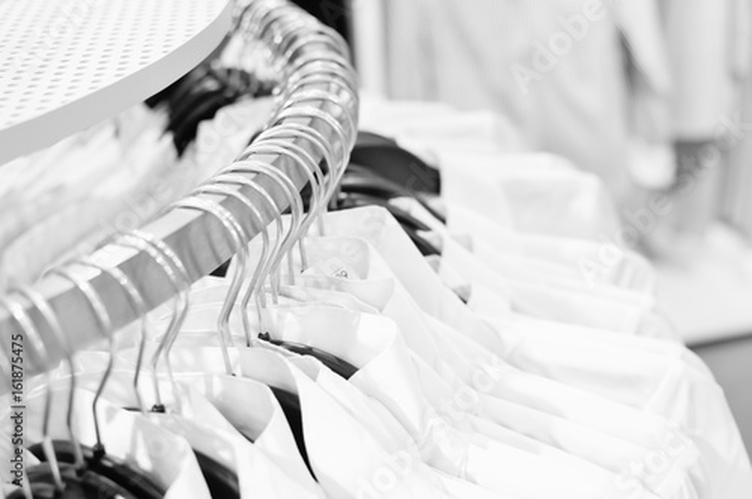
Measured end to end, the hanger hook located at (x=106, y=334) is approximately 7.4 centimetres.
